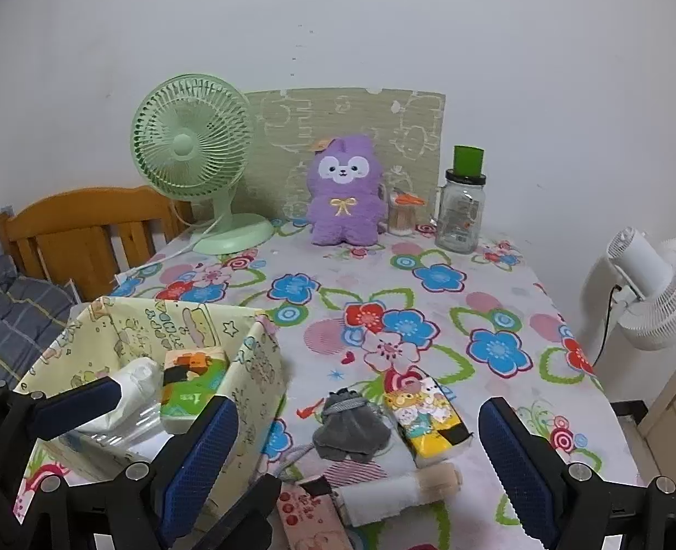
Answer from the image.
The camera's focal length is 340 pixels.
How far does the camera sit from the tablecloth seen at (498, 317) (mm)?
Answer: 417
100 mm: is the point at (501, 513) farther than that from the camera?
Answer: yes
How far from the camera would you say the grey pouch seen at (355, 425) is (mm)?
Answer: 243
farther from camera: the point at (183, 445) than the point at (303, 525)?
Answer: no
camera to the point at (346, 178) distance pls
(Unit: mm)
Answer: 596
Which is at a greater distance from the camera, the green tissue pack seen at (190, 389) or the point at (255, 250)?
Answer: point at (255, 250)
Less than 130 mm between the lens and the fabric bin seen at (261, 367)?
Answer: no
